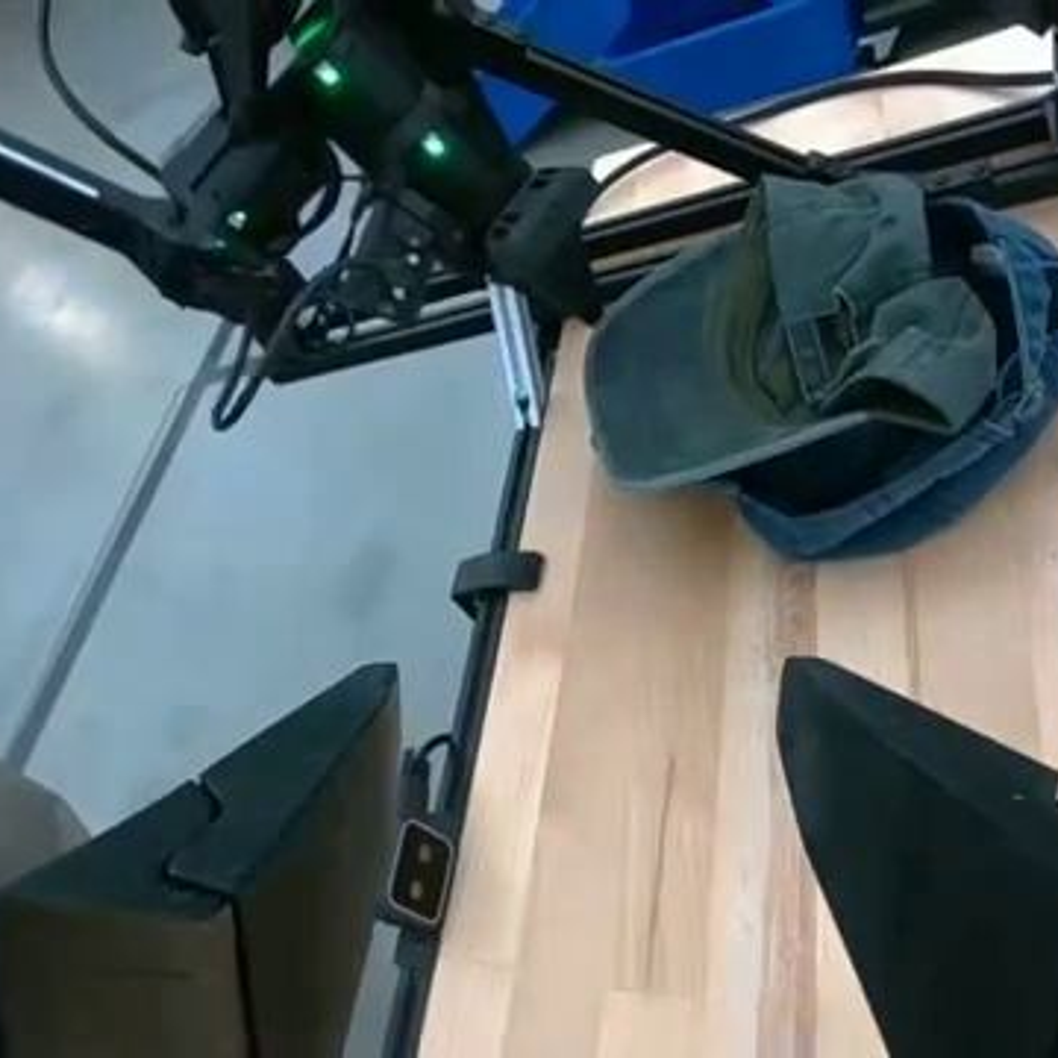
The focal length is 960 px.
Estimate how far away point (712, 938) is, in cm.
42.3
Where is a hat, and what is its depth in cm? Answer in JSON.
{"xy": [806, 362], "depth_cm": 51.3}
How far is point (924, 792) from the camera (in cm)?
7.6
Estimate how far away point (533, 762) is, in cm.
51.6
